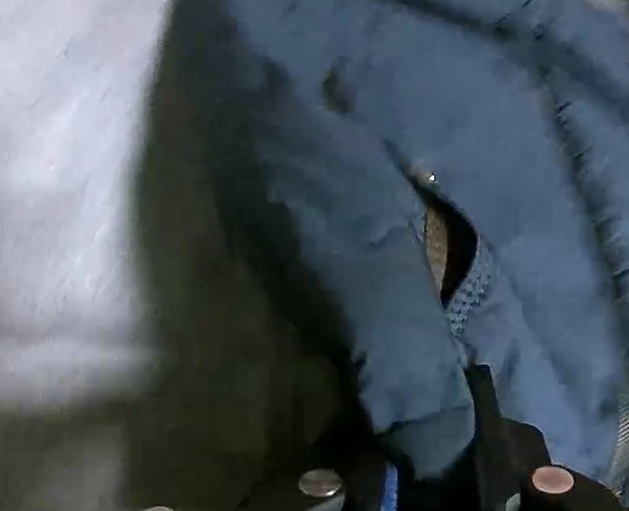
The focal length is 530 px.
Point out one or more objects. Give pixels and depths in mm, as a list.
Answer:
- navy blue padded jacket [513, 138]: 268 mm

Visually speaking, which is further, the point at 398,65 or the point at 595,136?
the point at 595,136

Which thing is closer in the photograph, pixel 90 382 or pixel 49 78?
pixel 90 382

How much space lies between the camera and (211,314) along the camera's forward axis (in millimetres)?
176

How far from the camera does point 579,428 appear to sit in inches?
7.36

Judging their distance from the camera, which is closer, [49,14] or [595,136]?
[49,14]

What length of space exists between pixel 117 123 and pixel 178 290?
70 millimetres

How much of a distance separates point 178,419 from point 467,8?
0.299 meters

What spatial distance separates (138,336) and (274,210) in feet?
0.246

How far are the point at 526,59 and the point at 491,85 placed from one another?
2.75 inches

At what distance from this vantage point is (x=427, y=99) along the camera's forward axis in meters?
0.250

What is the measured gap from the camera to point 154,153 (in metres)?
0.190

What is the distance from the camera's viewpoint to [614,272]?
0.807 feet

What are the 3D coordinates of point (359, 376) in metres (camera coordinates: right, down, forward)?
(0.008, 0.022, 0.095)

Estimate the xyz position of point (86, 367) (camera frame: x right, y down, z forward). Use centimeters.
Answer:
(-7.2, 3.4, 14.9)

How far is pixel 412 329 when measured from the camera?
0.328 feet

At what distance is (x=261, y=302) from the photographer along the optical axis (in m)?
0.186

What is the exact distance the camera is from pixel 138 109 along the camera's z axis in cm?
19.6
